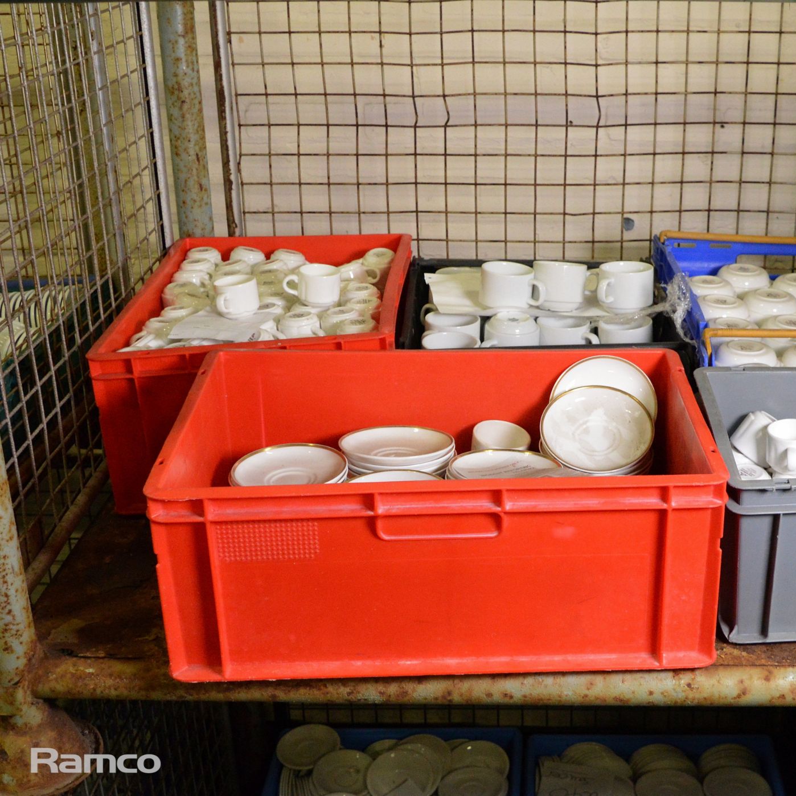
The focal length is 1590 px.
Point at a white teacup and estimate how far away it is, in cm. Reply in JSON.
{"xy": [745, 355], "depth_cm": 209.3}
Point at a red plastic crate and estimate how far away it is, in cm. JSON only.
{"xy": [429, 533], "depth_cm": 169.3}
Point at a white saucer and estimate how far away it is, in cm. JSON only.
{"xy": [288, 466], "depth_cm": 191.0}
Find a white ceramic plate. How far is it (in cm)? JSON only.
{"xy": [396, 445], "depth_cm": 199.8}
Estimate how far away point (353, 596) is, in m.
1.707
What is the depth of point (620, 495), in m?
1.686
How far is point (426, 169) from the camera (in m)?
2.811
